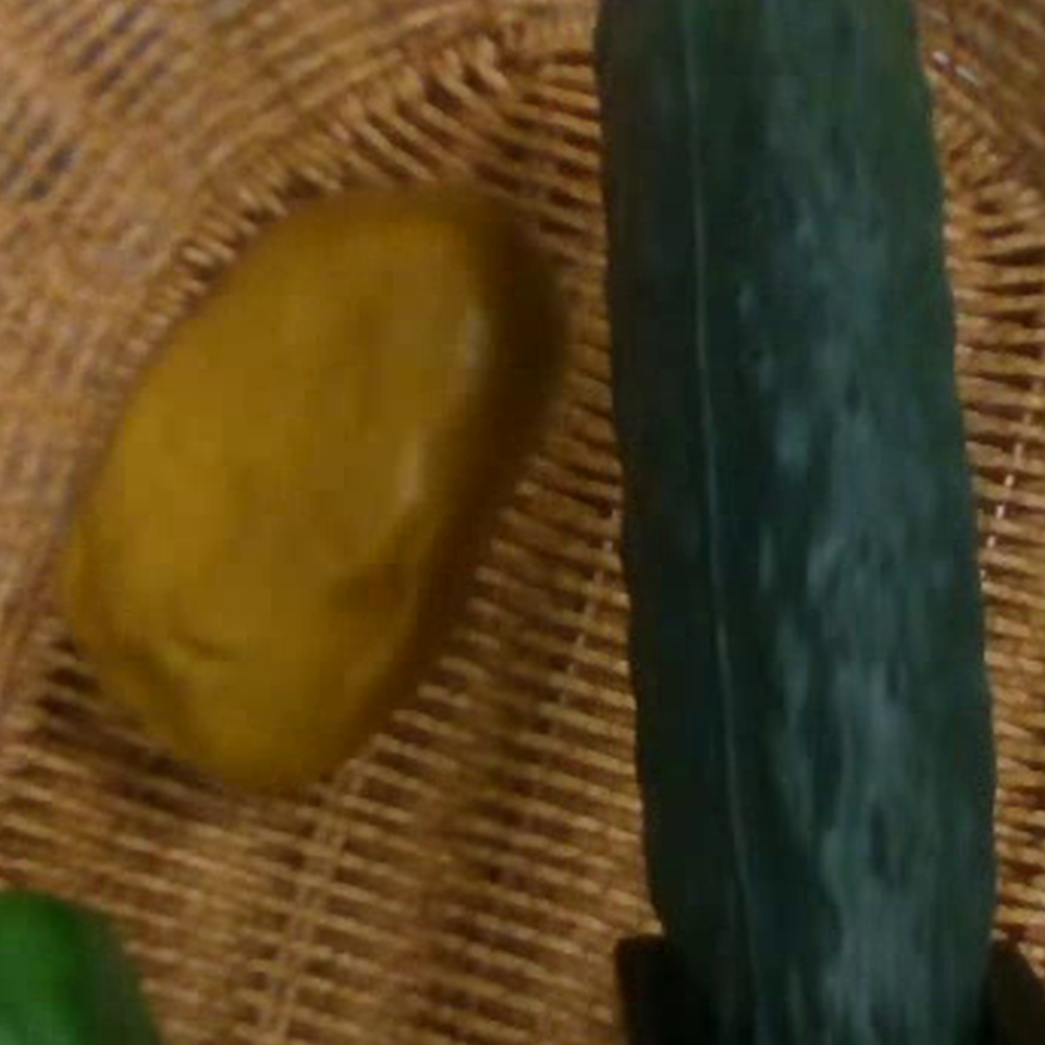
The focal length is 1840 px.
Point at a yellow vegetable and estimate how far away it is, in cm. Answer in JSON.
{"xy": [327, 434], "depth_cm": 26.1}
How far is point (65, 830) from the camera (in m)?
0.31
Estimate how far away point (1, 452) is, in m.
0.31
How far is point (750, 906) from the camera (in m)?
0.15
